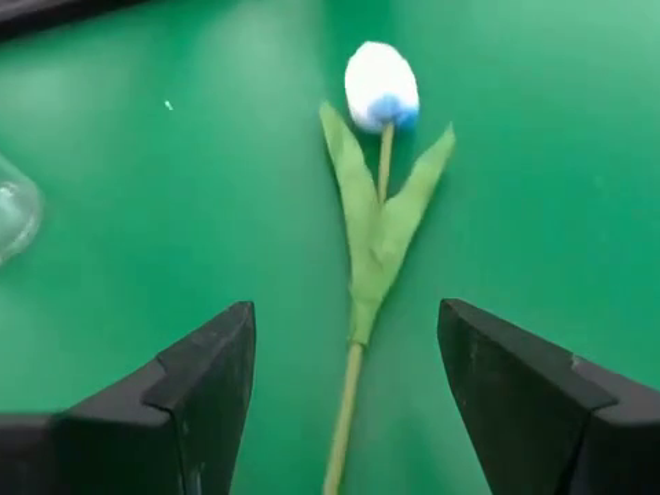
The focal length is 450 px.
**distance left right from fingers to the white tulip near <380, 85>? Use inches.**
1.1 in to the right, approximately.

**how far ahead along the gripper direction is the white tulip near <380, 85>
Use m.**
0.137 m in the pointing direction.

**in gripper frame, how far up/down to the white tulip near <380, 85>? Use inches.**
It's 2.1 in up.

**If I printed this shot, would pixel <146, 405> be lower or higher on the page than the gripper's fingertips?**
In the shot, pixel <146, 405> appears lower than the gripper's fingertips.

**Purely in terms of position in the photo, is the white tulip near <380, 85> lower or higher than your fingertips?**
The white tulip near <380, 85> is higher in the photo.

